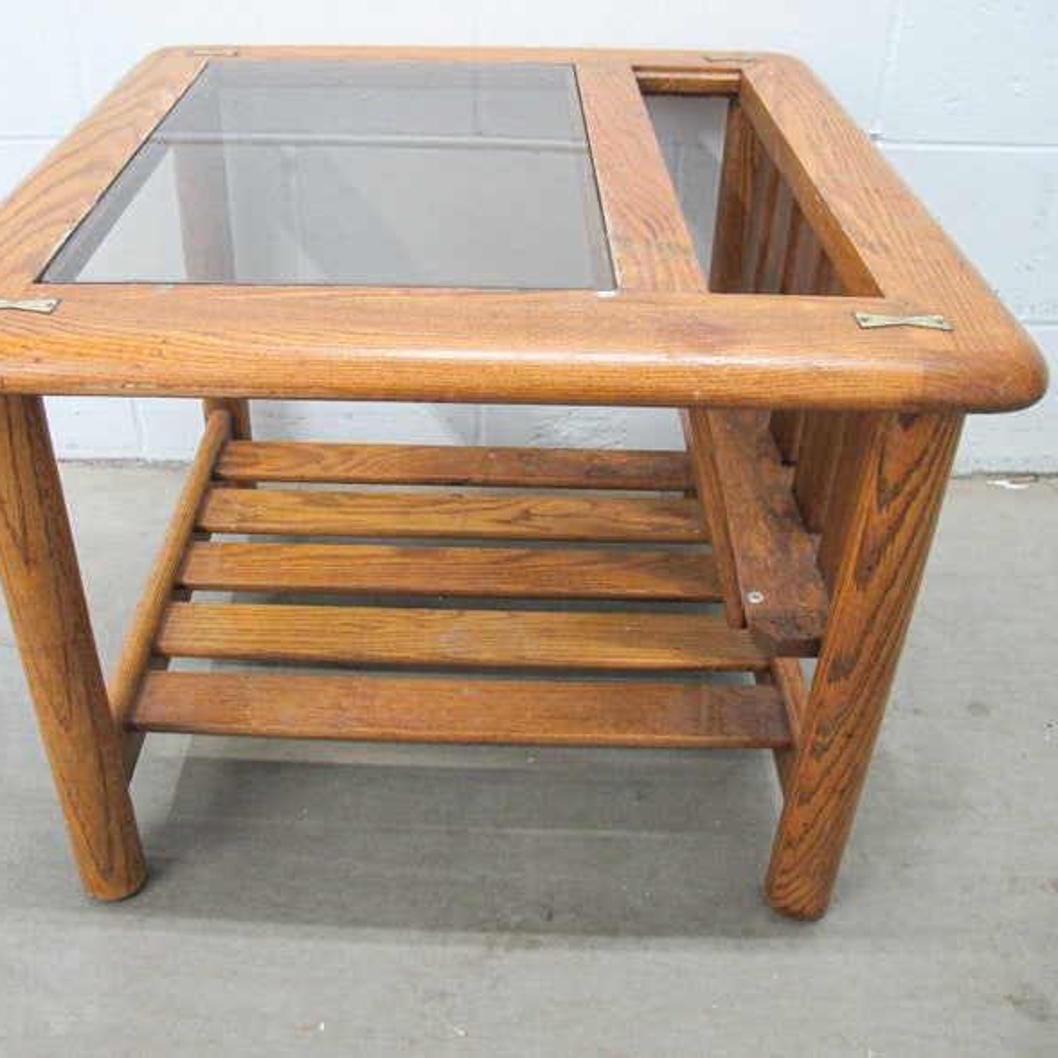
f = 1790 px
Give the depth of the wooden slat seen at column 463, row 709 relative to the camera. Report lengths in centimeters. 121.1 cm.
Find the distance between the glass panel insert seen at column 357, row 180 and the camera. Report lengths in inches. 47.4 in.
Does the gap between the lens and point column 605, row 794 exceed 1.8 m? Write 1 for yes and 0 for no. 0
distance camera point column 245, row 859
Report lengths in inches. 49.4 in.
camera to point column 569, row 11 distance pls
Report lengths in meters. 1.446 m.
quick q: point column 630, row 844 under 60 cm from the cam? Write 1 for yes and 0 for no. 0
